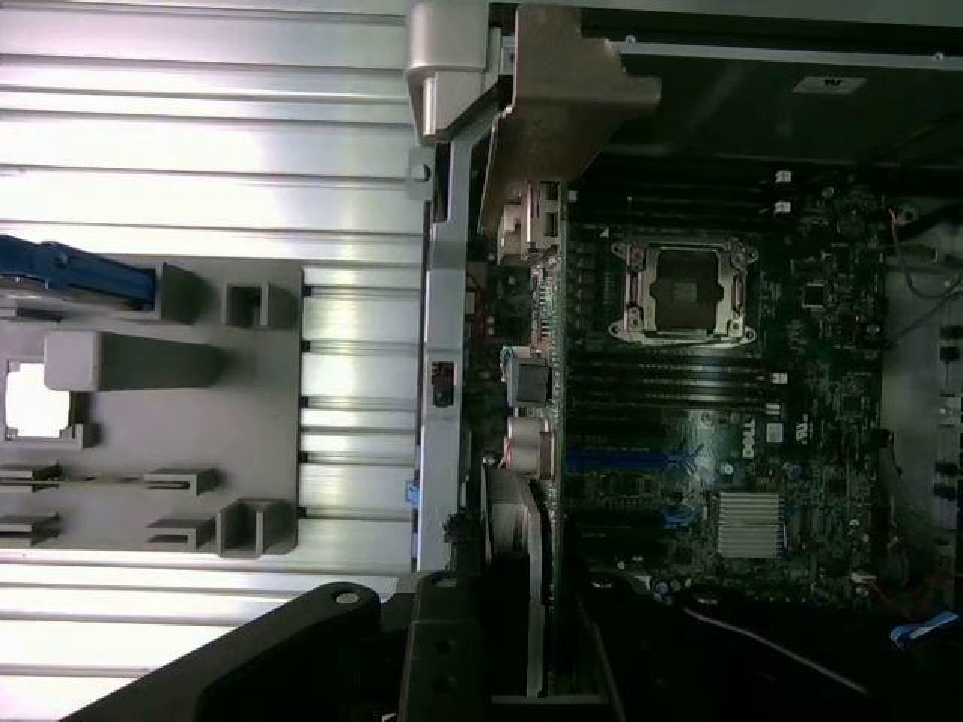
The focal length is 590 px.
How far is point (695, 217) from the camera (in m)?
0.405
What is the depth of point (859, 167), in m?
0.407
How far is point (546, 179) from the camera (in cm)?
13.0
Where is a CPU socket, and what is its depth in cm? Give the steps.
Location: (686, 285)
Opposite edges: (625, 291), (746, 293)
Size in the image = sqrt((746 - 625)^2 + (293 - 291)^2) = 121 px
Physical size ≈ 8.3 cm
Distance = focal length * physical size / size in the image = 590 * 8.3 / 121 = 40.5 cm
